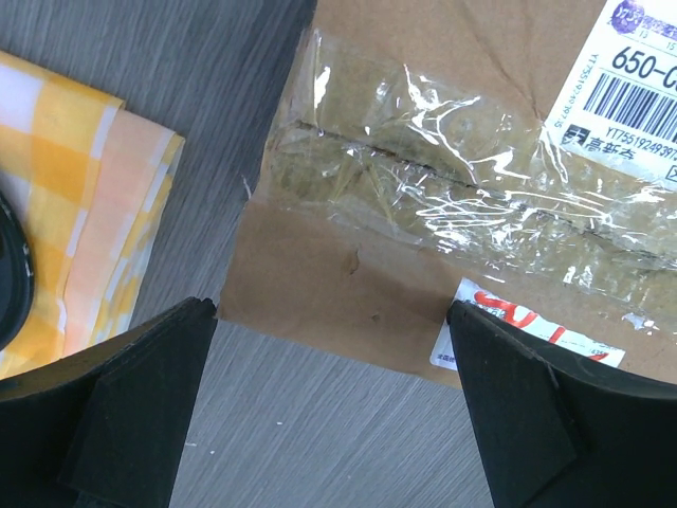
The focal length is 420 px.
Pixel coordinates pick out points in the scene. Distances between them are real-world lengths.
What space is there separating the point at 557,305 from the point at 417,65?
9.9 centimetres

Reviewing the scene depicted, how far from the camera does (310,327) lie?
0.149 m

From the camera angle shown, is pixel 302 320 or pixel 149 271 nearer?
pixel 302 320

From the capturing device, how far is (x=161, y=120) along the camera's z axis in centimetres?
20.5

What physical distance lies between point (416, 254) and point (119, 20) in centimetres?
17.2

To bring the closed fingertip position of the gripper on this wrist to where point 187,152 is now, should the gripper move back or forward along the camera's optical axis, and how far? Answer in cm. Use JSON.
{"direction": "forward", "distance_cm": 6.2}

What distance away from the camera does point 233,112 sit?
0.204 m

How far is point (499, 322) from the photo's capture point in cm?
11.7

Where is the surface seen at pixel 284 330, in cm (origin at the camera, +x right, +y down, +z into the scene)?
(-2.0, 2.7, 14.9)

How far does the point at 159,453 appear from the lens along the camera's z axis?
10.5 centimetres

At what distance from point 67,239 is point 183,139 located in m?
0.077

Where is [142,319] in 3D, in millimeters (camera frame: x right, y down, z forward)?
(-119, 38, 249)

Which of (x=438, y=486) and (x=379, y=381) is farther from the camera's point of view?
(x=438, y=486)

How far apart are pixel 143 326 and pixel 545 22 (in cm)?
13.5

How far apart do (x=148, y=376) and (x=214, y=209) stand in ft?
0.452

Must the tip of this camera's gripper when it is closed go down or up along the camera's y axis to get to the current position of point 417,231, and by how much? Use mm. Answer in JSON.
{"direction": "up", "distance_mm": 26}

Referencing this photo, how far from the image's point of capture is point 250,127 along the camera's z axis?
207 millimetres

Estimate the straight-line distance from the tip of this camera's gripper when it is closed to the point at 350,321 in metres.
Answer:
0.009

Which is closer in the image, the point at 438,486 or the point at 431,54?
the point at 431,54

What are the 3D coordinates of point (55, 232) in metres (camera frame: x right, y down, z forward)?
(-0.142, -0.012, 0.205)

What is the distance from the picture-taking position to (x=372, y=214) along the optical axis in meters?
0.133

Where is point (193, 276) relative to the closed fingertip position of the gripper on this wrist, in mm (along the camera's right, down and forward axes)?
(-81, -6, 90)

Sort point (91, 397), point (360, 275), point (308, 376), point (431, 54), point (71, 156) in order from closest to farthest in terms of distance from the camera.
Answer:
1. point (91, 397)
2. point (431, 54)
3. point (360, 275)
4. point (71, 156)
5. point (308, 376)

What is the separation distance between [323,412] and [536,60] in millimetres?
242

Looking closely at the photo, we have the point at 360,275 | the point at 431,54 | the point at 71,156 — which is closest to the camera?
the point at 431,54

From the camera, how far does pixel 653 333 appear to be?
156 millimetres

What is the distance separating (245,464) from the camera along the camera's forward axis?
300mm
